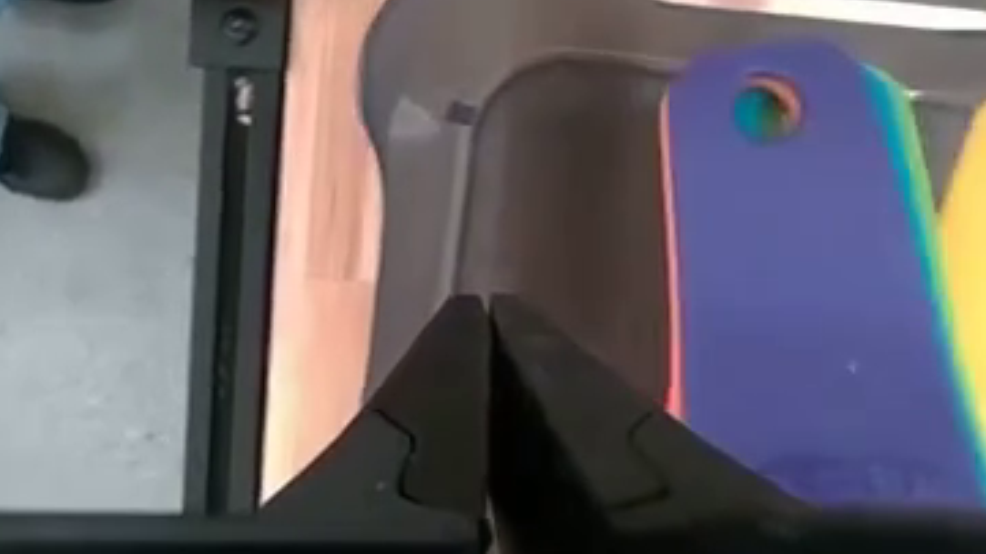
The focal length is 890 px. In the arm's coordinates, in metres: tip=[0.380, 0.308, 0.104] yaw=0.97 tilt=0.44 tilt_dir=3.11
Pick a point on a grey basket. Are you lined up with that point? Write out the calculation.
Grey basket: at (441, 34)
Where the gripper would land: (545, 268)
Gap right in the image ≈ -0.012 m
Gap up in the image ≈ 0.044 m
Image right, in the arm's axes = (cos(yaw), sin(yaw)) = (cos(0.97), sin(0.97)) = (0.565, 0.825)
Image up, in the arm's axes = (-sin(yaw), cos(yaw)) = (-0.825, 0.565)
Move = gap right · image right + gap up · image up = -0.012 · (0.565, 0.825) + 0.044 · (-0.825, 0.565) = (-0.043, 0.015) m
Goal = tip + move = (0.380, 0.308) + (-0.043, 0.015) = (0.337, 0.323) m
Distance to move = √((-0.043)² + 0.015²) = 0.046 m
Lined up (within 0.02 m)? 0.046 ≥ 0.02, so no
